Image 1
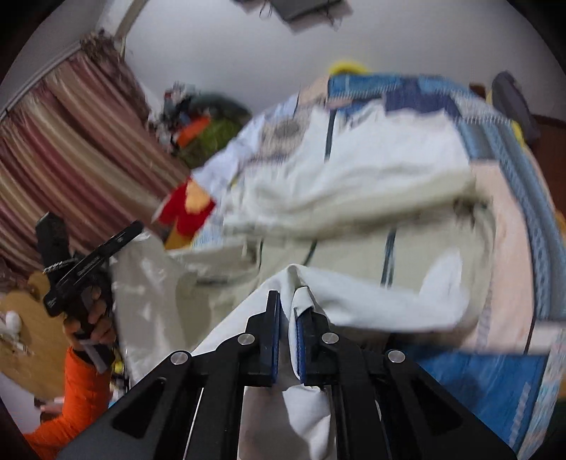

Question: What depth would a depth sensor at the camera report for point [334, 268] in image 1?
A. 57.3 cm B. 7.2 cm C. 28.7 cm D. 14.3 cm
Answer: C

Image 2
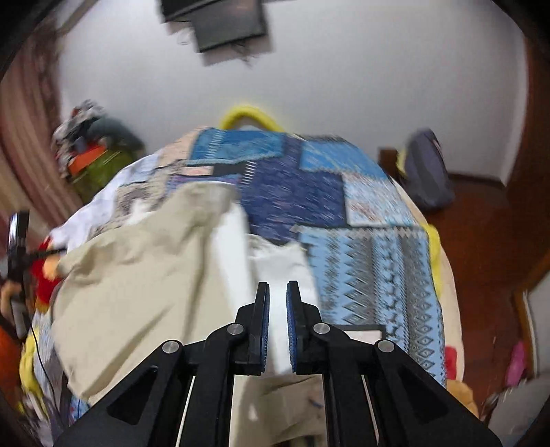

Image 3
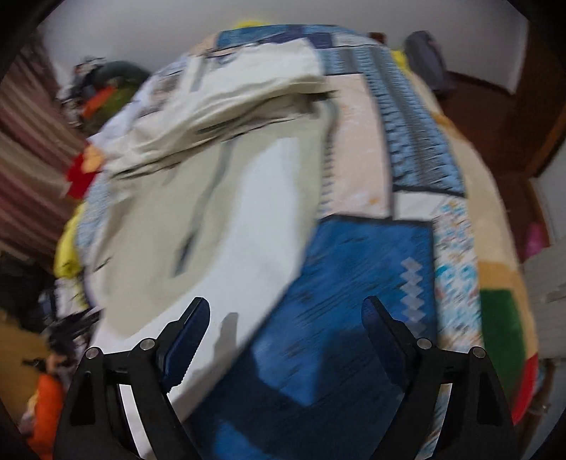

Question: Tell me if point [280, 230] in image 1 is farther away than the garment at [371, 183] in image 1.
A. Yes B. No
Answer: A

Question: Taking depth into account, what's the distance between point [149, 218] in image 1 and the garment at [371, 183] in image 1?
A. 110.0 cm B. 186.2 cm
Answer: B

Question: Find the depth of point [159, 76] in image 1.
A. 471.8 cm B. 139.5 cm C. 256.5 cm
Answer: B

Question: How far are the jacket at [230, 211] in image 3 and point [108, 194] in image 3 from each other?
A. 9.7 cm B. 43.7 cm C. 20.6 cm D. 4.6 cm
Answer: B

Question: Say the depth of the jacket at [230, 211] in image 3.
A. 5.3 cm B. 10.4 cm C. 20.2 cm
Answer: C

